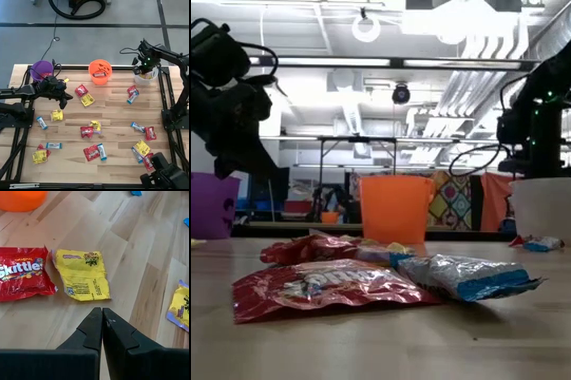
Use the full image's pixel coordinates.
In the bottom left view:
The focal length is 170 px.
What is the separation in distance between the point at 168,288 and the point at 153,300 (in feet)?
0.144

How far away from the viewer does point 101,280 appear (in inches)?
9.18

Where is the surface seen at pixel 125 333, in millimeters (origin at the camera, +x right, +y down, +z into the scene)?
(13, 20, 71)

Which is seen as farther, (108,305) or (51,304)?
(108,305)

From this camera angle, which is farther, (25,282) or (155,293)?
(155,293)

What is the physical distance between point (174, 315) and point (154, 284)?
5.4cm

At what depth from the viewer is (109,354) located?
0.084 meters

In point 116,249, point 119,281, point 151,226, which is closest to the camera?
point 119,281

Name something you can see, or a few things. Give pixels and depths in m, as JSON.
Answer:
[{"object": "yellow packet", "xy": [81, 274], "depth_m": 0.225}]

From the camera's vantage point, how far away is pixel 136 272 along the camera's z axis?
274mm

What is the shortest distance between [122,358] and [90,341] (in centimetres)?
1.4

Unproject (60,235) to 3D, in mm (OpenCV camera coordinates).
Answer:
(-51, -74, 251)

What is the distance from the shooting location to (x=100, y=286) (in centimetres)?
22.8

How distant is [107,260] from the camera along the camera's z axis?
0.863 feet

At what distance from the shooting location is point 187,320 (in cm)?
25.5

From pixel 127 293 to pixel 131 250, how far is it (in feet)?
0.286

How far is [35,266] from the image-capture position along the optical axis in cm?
19.9

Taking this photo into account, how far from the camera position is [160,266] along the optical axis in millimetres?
302
